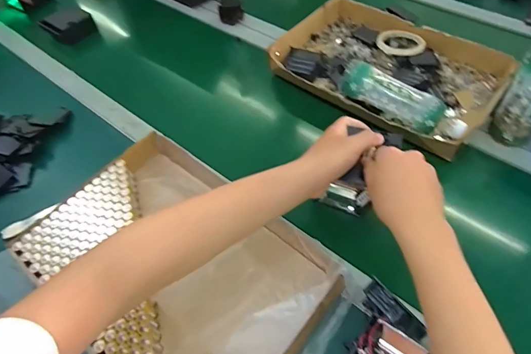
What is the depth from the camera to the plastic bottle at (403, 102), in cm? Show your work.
Opposite edges: (344, 71), (466, 129)
Actual size across the view ≈ 23.6 cm
Apparent size = √((466 - 344)² + (129 - 71)²) = 135 px
Focal length ≈ 380 px
Distance = focal length × actual size / apparent size = 380 × 23.6 / 135 = 66.4 cm
